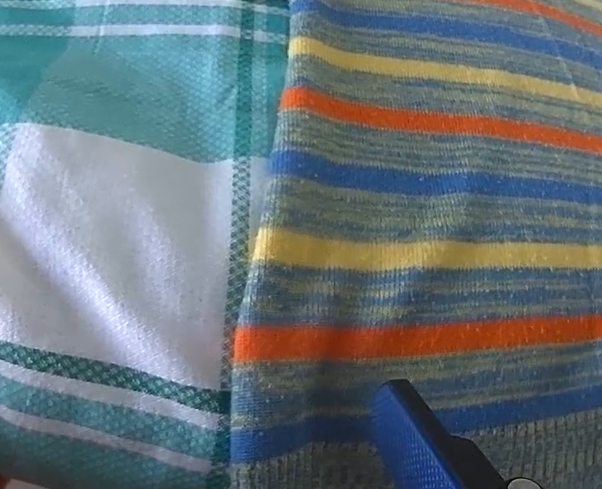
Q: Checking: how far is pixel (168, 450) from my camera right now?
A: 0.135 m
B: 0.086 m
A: A
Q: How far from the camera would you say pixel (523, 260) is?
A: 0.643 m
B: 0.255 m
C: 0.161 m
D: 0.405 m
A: C
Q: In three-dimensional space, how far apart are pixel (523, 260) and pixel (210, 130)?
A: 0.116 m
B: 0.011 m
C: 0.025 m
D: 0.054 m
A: A
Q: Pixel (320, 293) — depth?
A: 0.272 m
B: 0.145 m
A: B
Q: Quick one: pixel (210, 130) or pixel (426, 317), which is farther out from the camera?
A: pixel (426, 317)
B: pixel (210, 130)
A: B
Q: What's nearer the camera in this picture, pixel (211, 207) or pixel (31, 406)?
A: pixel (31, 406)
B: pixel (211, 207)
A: A
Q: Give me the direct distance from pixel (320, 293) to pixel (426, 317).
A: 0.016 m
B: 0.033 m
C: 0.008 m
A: B
